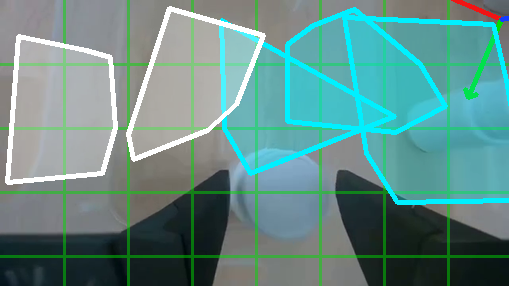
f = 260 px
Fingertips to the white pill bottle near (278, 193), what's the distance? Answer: about 0.8 centimeters
